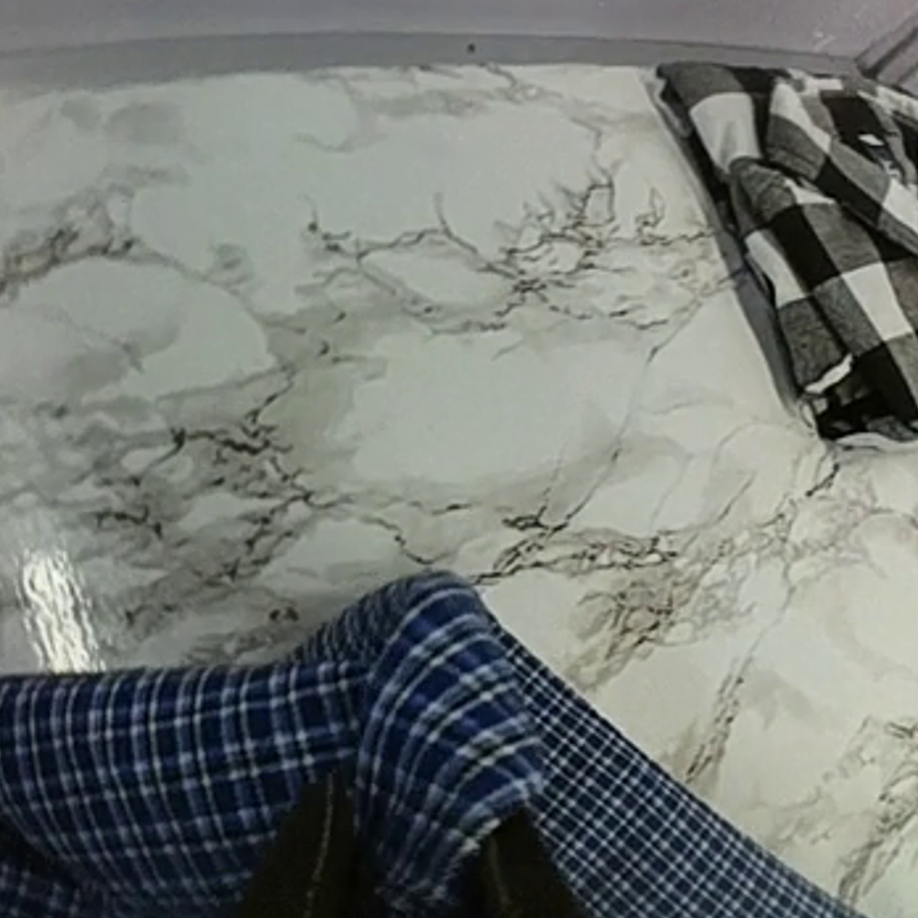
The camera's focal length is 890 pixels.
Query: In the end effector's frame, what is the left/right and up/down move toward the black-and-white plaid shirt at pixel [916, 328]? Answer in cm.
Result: 23.0 right / 4.9 down
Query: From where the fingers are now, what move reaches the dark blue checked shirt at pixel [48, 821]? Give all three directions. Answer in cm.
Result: 5.4 left / 2.4 down / 1.3 forward
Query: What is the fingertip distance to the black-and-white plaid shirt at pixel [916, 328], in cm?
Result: 35.7
